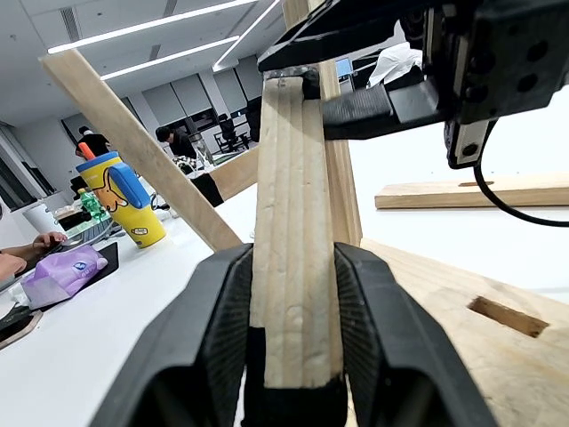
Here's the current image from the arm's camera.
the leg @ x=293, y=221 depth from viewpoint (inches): 3.8
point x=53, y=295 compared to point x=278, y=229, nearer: point x=278, y=229
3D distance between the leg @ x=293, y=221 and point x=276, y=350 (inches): 1.7
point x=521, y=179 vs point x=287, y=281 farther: point x=521, y=179
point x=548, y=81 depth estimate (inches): 3.7
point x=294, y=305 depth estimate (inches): 3.3
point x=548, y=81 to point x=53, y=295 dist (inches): 27.1
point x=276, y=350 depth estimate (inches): 3.0
